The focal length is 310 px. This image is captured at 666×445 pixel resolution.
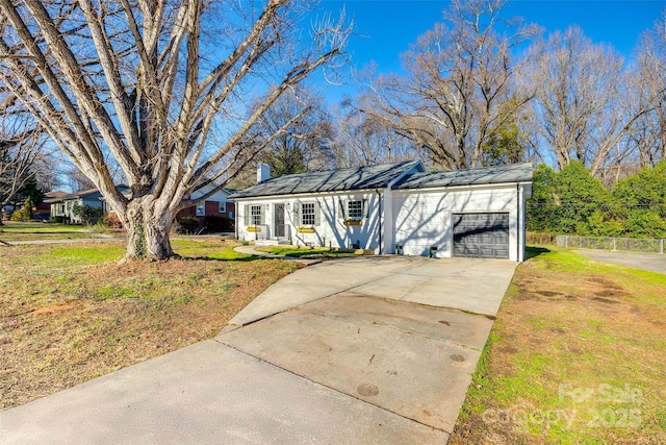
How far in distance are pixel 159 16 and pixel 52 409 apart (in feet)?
24.1

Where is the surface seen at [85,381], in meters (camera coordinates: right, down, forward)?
(-2.28, 1.47, 2.89)

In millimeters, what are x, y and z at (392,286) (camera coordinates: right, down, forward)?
(1344, 1426, 7047)

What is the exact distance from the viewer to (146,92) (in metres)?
6.08

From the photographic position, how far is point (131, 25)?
5980 millimetres

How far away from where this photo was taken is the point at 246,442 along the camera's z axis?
7.03 ft

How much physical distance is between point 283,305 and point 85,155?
6.03m

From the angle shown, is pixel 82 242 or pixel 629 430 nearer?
pixel 629 430

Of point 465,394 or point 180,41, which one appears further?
point 180,41

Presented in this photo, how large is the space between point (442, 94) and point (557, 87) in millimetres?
8847

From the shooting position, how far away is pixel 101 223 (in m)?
25.1

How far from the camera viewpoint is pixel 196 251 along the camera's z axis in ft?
41.0

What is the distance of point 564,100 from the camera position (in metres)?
24.0

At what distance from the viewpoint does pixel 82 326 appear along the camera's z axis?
4102mm

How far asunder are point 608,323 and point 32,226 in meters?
38.1

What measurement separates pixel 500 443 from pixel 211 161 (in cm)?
755

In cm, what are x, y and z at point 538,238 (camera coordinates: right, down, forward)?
(1222, 93, 1866)

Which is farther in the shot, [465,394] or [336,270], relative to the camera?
[336,270]

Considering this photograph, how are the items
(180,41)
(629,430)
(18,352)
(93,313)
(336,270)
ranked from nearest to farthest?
1. (629,430)
2. (18,352)
3. (93,313)
4. (180,41)
5. (336,270)

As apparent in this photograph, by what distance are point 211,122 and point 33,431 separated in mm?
6141

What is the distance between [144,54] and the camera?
624cm

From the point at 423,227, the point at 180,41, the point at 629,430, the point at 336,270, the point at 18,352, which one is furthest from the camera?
the point at 423,227

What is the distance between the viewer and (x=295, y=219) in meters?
16.3
